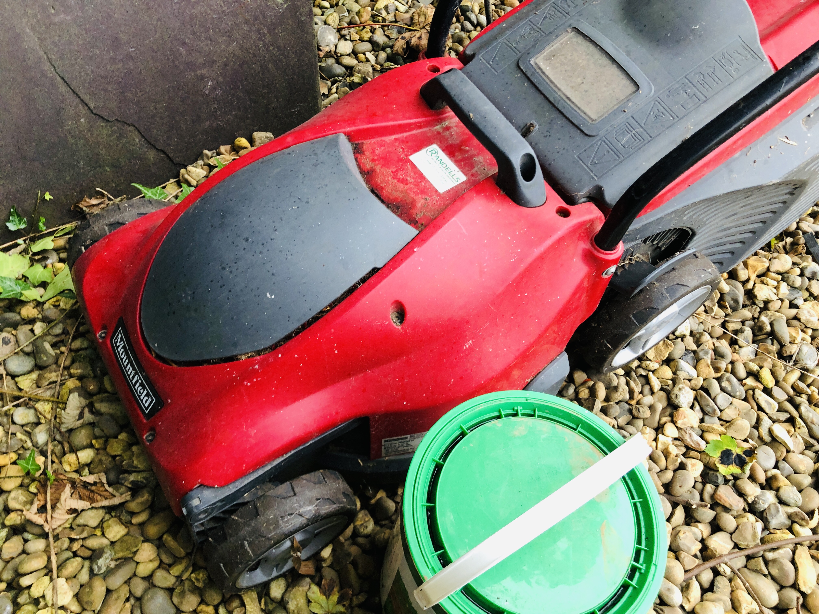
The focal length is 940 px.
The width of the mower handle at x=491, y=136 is 3.2cm.
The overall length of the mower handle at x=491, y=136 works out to 14.9cm.
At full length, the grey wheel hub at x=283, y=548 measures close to 12.8cm.
